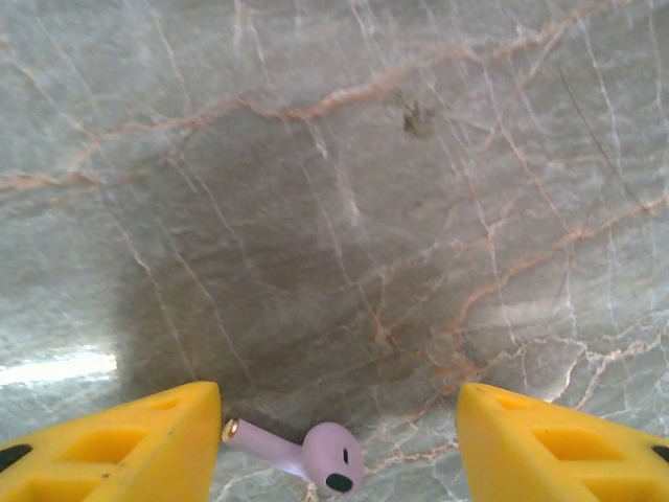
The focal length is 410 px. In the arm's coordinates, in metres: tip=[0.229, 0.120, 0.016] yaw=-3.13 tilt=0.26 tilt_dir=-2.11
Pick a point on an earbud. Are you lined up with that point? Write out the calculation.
Earbud: pixel (328, 459)
Going straight down, the gripper lands at: (337, 389)
Offset right in the image: about -0.003 m
Offset up in the image: about -0.013 m
Image right, in the arm's axes = (cos(yaw), sin(yaw)) = (cos(-3.13), sin(-3.13)) = (-1.000, -0.012)
Image up, in the arm's axes = (-sin(yaw), cos(yaw)) = (0.012, -1.000)
Move = offset right * image right + offset up * image up = -0.003 * (-1.000, -0.012) + (-0.013) * (0.012, -1.000) = (0.003, 0.013) m
Goal = tip + move = (0.229, 0.120) + (0.003, 0.013) = (0.232, 0.133) m
Distance to move = sqrt(0.003^2 + 0.013^2) = 0.013 m
Lined up (within 0.02 m)? 0.013 < 0.02, so yes
